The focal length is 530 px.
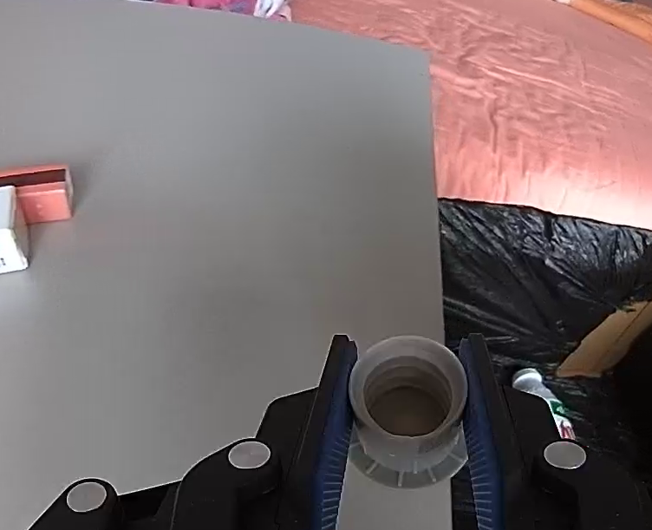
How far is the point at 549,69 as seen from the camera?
1043 millimetres

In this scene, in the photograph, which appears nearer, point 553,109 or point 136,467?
point 136,467

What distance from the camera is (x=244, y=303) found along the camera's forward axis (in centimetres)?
22.1

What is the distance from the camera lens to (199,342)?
20.6 cm

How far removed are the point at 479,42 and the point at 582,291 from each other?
0.80m

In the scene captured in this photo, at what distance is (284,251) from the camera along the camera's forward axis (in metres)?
0.24

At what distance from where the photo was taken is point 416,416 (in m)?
0.12

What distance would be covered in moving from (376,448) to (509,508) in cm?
4.2

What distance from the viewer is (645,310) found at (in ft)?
1.56

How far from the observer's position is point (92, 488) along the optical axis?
0.07 m

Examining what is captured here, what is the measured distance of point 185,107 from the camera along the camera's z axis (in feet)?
0.97

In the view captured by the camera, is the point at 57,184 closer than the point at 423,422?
No

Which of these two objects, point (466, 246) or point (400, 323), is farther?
point (466, 246)

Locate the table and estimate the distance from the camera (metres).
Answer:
[149,170], 0.260 metres

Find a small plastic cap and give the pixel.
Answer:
(408, 408)

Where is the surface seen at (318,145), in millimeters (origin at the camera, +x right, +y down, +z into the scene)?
(-5, -66, 292)

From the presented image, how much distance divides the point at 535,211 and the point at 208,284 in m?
0.32

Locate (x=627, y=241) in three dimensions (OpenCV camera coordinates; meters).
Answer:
(0.269, -0.019, 0.426)

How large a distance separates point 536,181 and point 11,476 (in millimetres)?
834
